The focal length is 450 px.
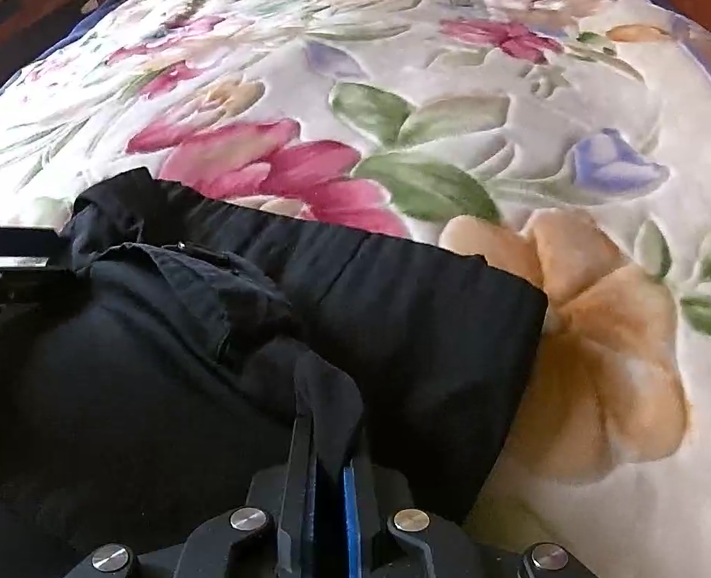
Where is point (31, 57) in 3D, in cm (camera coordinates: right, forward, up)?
(-110.1, 108.7, 83.1)

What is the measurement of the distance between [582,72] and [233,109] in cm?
28.5

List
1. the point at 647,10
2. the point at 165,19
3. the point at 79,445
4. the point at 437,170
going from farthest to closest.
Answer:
the point at 165,19
the point at 647,10
the point at 437,170
the point at 79,445

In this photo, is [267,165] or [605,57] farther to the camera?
[605,57]

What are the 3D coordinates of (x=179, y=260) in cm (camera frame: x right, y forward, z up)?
(-6.9, 16.8, 1.2)

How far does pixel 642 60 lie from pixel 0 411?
0.541 meters

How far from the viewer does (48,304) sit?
17.1cm

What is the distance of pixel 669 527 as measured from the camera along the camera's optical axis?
9.9cm

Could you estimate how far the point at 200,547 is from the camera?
61mm

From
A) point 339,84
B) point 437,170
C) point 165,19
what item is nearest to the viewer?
point 437,170

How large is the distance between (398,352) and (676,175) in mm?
218

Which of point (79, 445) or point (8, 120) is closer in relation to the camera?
point (79, 445)

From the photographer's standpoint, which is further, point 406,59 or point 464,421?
point 406,59

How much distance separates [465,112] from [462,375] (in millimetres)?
185

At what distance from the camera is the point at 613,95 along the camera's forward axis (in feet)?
0.939

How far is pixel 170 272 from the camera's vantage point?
16.6cm

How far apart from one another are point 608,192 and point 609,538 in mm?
172

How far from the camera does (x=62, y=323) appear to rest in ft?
0.552

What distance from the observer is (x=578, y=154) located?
9.04 inches

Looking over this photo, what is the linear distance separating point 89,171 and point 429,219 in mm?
233

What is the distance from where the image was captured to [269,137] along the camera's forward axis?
25.9 centimetres

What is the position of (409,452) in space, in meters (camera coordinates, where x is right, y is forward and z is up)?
(0.018, 0.137, -0.052)

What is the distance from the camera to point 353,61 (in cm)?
32.9
